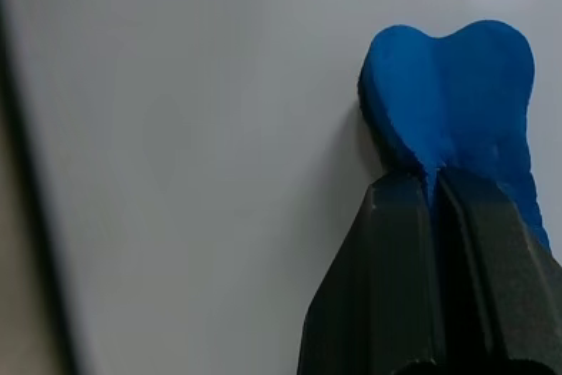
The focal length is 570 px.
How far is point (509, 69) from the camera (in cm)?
11.1
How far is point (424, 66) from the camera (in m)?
0.11
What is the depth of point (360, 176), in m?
0.12
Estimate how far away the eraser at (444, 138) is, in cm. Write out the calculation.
Physical size ≈ 2.8 cm
Edge pixels: (379, 144), (526, 132)
Apparent size = √((526 - 379)² + (144 - 132)²) = 147 px
Distance = focal length × physical size / apparent size = 570 × 2.8 / 147 = 10.9 cm
